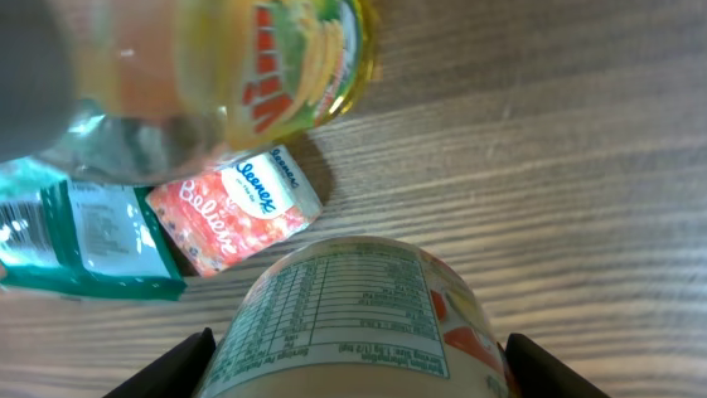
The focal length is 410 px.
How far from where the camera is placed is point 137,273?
249 mm

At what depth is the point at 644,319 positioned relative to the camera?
0.183 meters

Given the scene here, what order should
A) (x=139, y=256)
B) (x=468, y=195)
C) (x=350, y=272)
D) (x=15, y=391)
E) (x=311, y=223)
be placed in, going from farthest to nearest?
(x=15, y=391), (x=139, y=256), (x=311, y=223), (x=468, y=195), (x=350, y=272)

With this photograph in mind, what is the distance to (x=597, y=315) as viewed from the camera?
0.189 m

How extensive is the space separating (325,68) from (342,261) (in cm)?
7.2

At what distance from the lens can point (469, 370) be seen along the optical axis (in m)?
0.064

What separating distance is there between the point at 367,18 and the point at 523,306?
15.2 centimetres

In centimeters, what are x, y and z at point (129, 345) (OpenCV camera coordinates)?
(-16.2, 10.6, 29.4)

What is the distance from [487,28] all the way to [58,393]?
1.380ft

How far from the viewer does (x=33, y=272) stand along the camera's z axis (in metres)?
0.271

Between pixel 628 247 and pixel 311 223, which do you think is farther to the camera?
pixel 311 223

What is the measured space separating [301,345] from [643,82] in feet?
0.536

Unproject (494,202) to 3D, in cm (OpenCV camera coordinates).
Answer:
(6.4, 0.2, 18.5)

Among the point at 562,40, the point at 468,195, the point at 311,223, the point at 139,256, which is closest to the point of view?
the point at 562,40

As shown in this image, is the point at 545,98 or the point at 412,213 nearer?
the point at 545,98

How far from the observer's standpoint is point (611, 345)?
19.2 centimetres

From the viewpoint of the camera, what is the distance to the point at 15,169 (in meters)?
0.214

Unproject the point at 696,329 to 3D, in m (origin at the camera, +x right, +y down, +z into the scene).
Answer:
(0.153, 0.058, 0.178)

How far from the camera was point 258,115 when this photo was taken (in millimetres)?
102

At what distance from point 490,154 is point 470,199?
0.90 inches

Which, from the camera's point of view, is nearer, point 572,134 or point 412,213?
point 572,134

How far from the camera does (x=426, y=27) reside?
16.9 cm

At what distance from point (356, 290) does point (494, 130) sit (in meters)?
0.126
